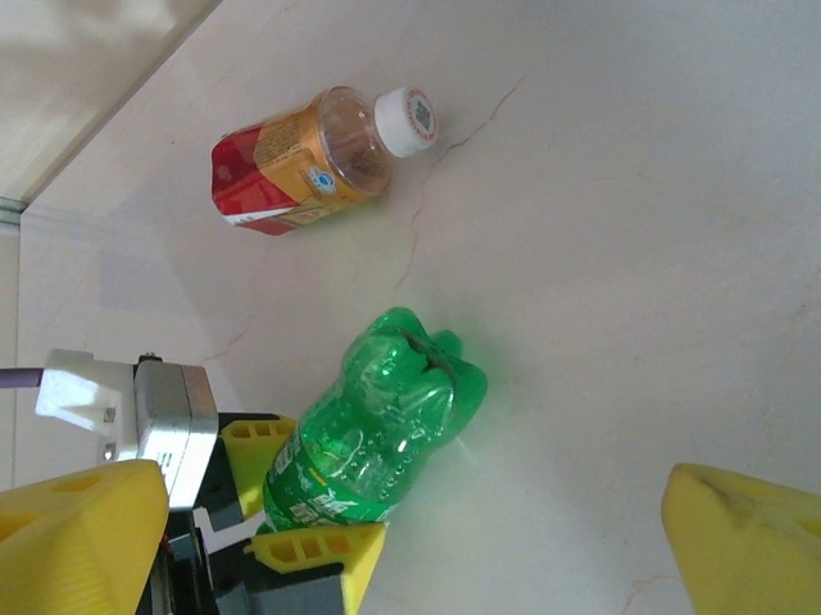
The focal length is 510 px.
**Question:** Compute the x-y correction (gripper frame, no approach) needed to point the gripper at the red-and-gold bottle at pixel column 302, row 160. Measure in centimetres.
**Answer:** left 5.5, up 2.6

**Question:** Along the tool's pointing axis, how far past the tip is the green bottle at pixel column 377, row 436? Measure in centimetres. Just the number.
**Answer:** 8.7

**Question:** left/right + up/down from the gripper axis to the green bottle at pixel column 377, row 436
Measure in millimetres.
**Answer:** left 14, down 63

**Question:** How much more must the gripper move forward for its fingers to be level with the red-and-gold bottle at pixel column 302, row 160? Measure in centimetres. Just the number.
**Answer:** 18.4

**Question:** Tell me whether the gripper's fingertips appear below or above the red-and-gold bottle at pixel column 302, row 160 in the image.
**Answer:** below

